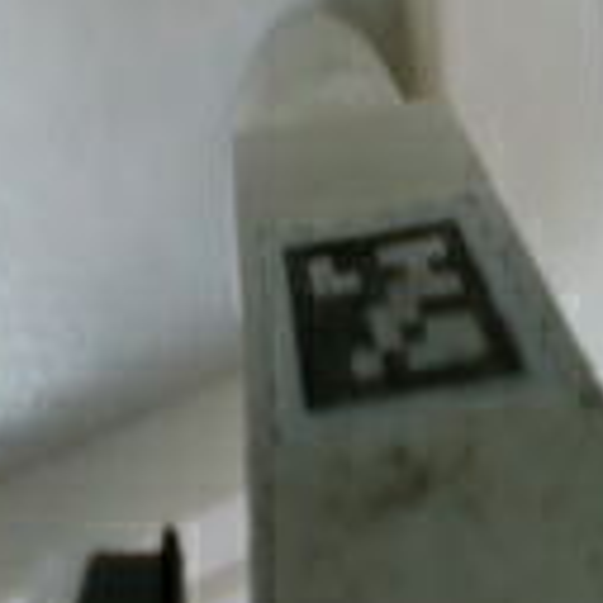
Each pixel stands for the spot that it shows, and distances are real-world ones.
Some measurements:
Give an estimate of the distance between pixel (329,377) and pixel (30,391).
roughly 9.0 cm
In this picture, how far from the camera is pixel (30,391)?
roughly 14.4 cm
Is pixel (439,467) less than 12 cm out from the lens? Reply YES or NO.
YES
